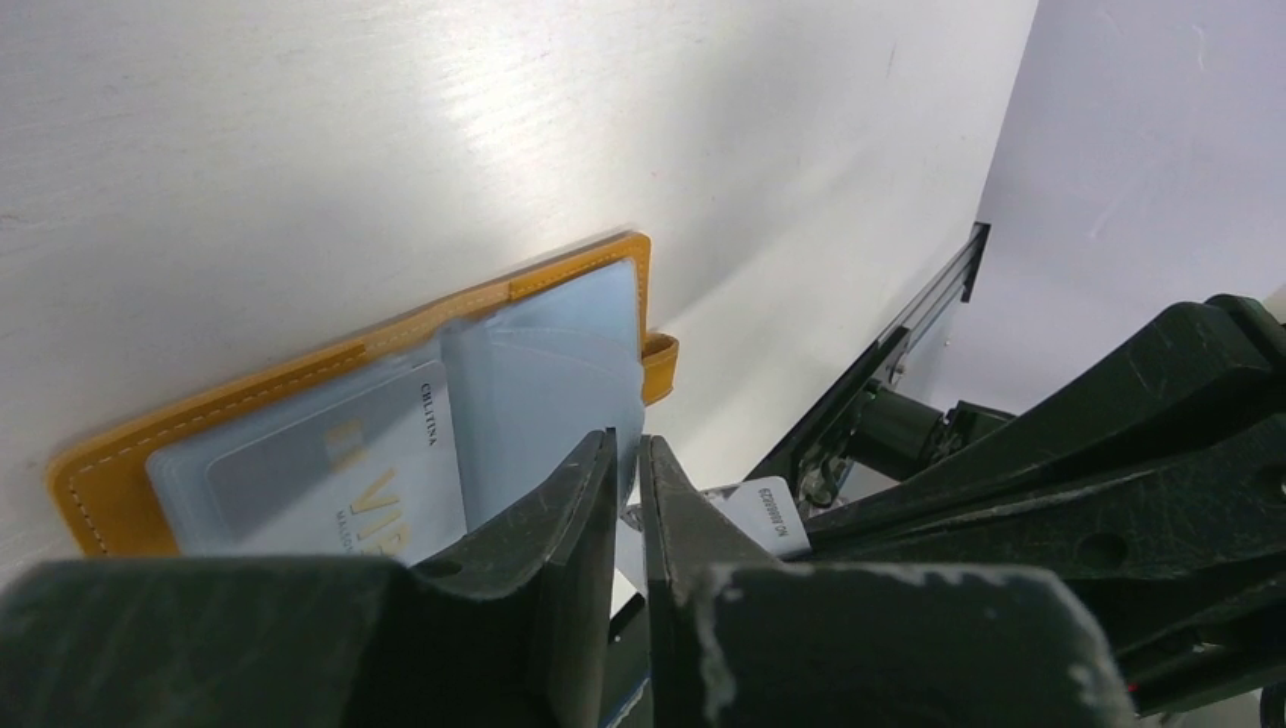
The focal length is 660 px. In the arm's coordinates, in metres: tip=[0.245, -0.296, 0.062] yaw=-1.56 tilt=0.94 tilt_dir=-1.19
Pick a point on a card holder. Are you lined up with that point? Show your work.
Card holder: pixel (100, 486)
Spot straight below the gripper: (494, 372)
Gap right in the picture ≈ -0.082 m
Gap up in the picture ≈ 0.017 m, after correcting for the viewing angle (in raw pixels, the point is below the landing spot)
Picture right, in the arm's axes = (cos(yaw), sin(yaw)) = (cos(-1.56), sin(-1.56)) = (0.011, -1.000)
Picture up, in the arm's axes = (-sin(yaw), cos(yaw)) = (1.000, 0.011)
Move = gap right * picture right + gap up * picture up = -0.082 * (0.011, -1.000) + 0.017 * (1.000, 0.011) = (0.016, 0.082) m
Target = tip + move = (0.245, -0.296) + (0.016, 0.082) = (0.261, -0.214) m
Length of the move = sqrt(0.016^2 + 0.082^2) = 0.084 m
Lined up (within 0.02 m)? 0.084 >= 0.02, so no
